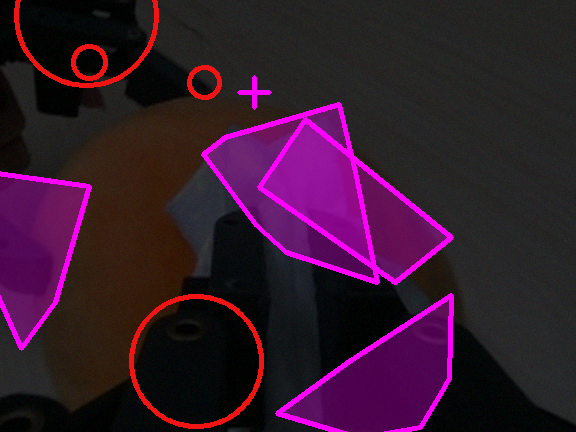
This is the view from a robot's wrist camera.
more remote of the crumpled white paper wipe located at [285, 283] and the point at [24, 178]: The point at [24, 178].
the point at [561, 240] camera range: 237 mm.
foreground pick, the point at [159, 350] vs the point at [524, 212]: The point at [159, 350].
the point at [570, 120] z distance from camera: 287 mm.
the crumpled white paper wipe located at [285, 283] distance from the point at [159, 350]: 32 mm.
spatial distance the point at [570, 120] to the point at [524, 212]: 75 mm.
